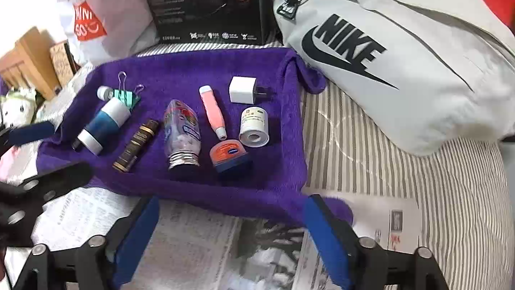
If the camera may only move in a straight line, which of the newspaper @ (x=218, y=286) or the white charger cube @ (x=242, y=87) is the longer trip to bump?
The white charger cube
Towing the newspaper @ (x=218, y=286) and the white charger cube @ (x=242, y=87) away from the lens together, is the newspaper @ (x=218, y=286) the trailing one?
Yes
